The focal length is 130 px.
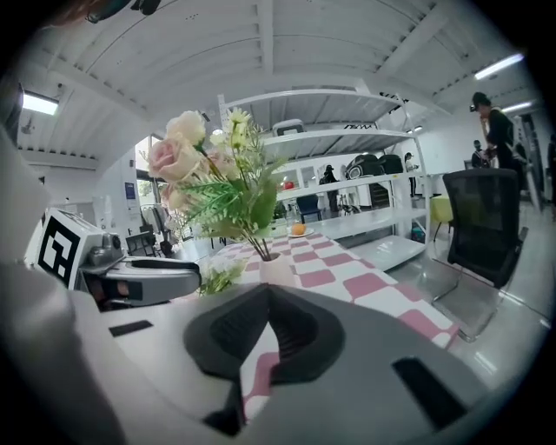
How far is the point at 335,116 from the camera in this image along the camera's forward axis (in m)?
1.240

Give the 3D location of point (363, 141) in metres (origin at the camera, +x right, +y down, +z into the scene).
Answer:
(0.951, -0.833, 1.068)

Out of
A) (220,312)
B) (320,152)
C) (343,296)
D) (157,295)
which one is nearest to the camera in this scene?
(220,312)

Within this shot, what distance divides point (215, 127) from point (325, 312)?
21.778ft

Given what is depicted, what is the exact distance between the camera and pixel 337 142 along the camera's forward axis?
1.098 meters

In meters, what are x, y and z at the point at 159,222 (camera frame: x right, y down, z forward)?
(-3.120, 0.034, 3.008)

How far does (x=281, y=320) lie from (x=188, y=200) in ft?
0.454

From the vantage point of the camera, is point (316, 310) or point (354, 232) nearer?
point (316, 310)

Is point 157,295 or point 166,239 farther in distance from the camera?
point 166,239

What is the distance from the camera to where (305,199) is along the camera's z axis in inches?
94.32

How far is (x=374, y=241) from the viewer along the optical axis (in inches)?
65.02

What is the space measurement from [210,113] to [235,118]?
5757 millimetres

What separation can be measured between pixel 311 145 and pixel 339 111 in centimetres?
65.7

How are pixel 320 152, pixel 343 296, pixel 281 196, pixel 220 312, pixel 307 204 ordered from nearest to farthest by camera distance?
pixel 220 312 → pixel 343 296 → pixel 281 196 → pixel 320 152 → pixel 307 204

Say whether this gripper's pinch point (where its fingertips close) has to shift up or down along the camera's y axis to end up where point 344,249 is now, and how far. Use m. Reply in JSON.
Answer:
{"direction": "down", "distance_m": 0.044}

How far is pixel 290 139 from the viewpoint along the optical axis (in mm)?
887

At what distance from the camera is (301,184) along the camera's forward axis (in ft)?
20.730

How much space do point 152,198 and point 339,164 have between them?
20.947ft

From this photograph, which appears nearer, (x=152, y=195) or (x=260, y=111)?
(x=260, y=111)

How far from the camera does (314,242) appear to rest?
574mm

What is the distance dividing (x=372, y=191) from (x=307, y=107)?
11.310ft

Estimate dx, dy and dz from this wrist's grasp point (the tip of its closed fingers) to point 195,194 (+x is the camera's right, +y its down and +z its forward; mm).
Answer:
(-65, -79, 6)

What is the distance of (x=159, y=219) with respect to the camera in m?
3.018

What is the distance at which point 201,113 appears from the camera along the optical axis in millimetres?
3552

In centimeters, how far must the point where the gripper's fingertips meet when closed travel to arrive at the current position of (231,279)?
21.6

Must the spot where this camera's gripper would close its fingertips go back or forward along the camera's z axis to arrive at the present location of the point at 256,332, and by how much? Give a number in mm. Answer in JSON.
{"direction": "back", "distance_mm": 22}

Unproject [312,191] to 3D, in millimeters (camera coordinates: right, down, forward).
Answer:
(299, -221, 927)
